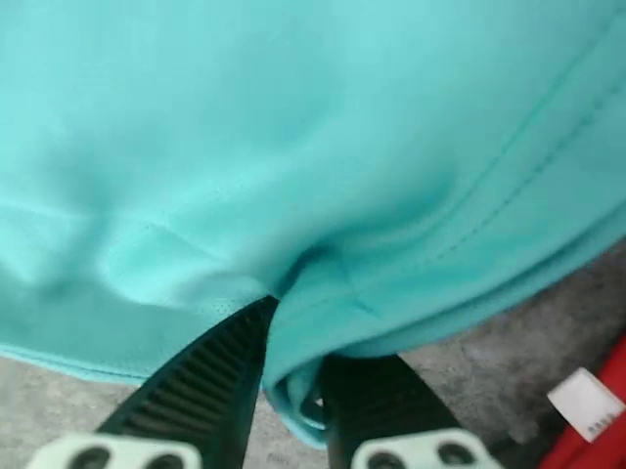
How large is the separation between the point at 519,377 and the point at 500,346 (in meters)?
0.02

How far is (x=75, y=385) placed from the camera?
157 mm

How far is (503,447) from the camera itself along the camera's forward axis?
0.529 ft

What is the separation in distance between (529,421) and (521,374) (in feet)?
0.09

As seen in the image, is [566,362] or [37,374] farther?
[37,374]

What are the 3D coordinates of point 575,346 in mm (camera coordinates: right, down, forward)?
(72, 32, 125)

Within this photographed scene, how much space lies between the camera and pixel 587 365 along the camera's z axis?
12.9cm

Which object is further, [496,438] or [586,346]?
[496,438]

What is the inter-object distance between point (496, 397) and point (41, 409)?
167 millimetres

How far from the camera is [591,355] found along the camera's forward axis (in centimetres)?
12.6

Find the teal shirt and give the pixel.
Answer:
(293,147)

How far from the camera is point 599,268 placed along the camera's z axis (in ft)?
0.35

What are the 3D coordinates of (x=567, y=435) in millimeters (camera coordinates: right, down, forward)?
(72, 59, 130)

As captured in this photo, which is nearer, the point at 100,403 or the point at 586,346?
the point at 586,346

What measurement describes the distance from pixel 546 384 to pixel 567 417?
0.01 metres

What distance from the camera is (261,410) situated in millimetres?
159

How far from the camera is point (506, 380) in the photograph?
138 millimetres

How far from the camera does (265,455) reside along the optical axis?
0.584ft
